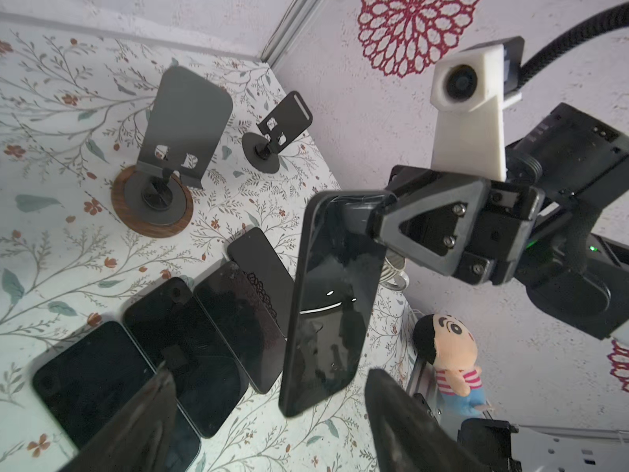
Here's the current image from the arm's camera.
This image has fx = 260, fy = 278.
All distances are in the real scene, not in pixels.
distance from the spot at pixel (65, 259) to the spot at pixel (243, 106)? Reply in plain English. -> About 39.4 centimetres.
distance from the spot at pixel (120, 364) to the spot at pixel (515, 157)? Reply in plain English. -> About 37.7 centimetres.
distance from the spot at pixel (401, 134) to the spot at pixel (447, 24)? Reply in plain English. -> About 18.3 centimetres.
Let me know the depth of the spot at pixel (243, 106). Reply in plain English. -> I'd say 49.8 centimetres.
Let me know the depth of the spot at pixel (447, 24). Reply in plain English. -> I'd say 51.5 centimetres.
Is distance camera to the spot at pixel (120, 364) smaller than 10 centimetres? Write 1 for yes and 0 for no. -> 0
Which of these two is further from the camera: the spot at pixel (508, 342), the spot at pixel (65, 259)? Reply in plain English. -> I think the spot at pixel (508, 342).
